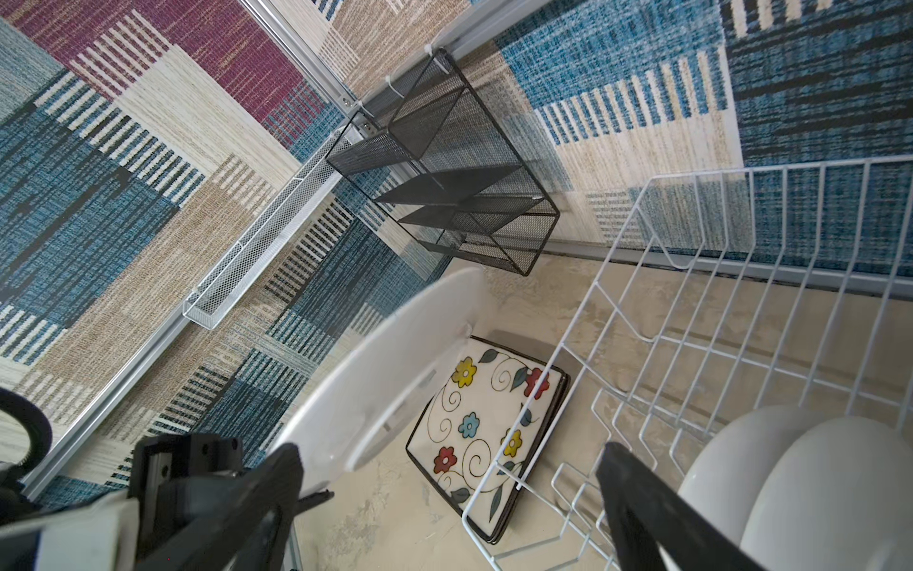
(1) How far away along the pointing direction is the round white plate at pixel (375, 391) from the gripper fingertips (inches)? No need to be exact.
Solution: approximately 3in
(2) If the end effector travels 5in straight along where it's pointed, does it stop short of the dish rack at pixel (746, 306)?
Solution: yes
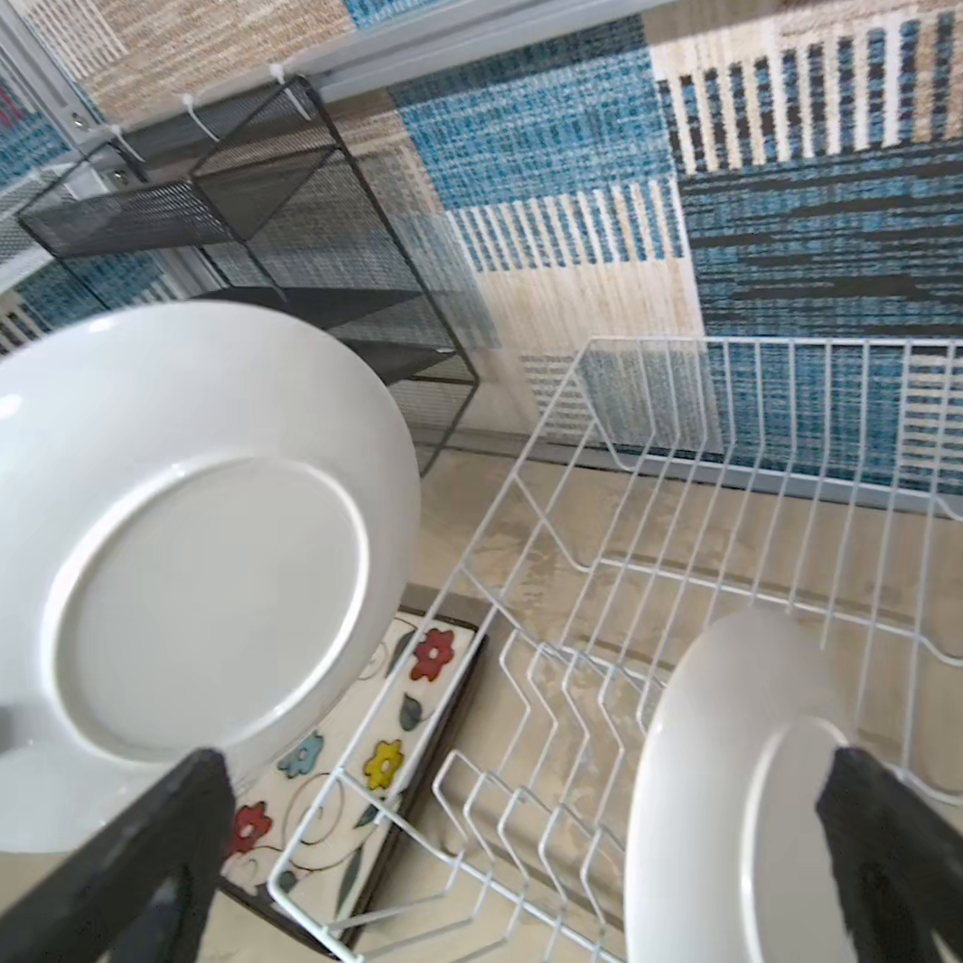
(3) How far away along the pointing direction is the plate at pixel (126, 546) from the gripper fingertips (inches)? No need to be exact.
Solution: approximately 4in
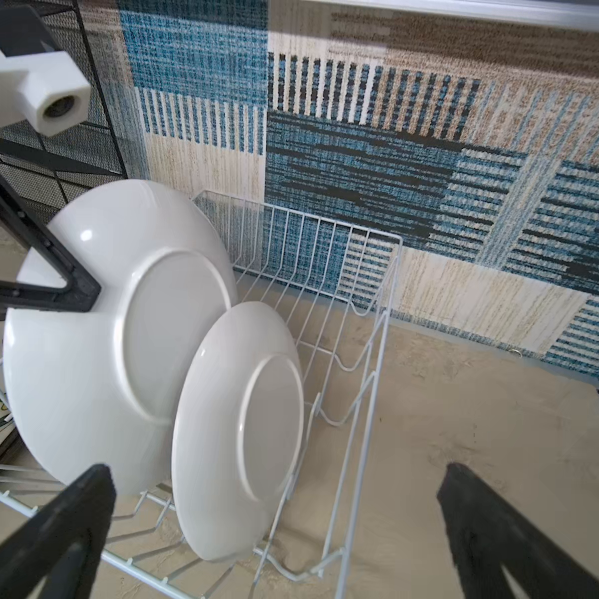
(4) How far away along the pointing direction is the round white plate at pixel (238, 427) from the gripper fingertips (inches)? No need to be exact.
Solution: approximately 4in
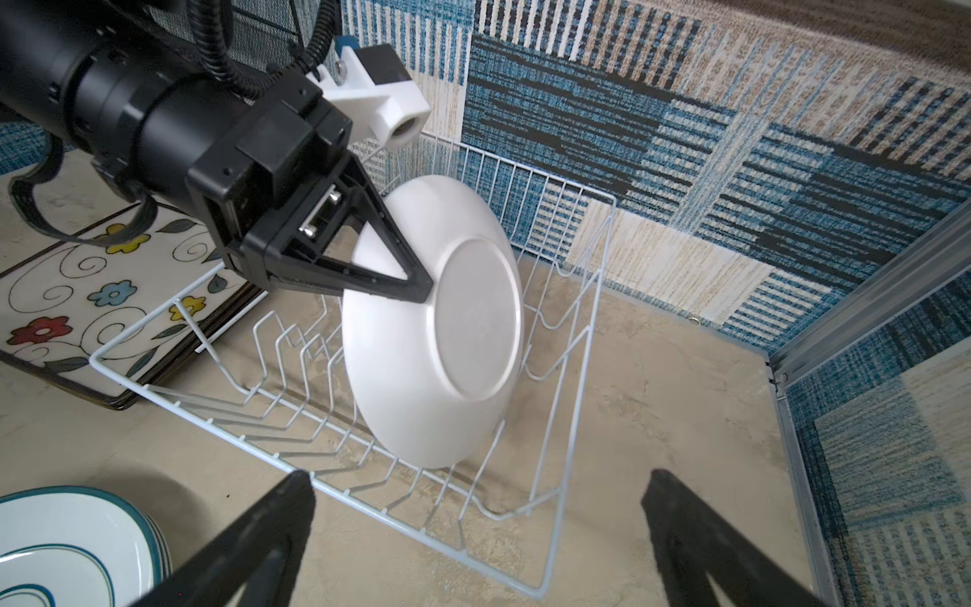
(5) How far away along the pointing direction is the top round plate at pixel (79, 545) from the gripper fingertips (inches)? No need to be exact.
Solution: approximately 3in
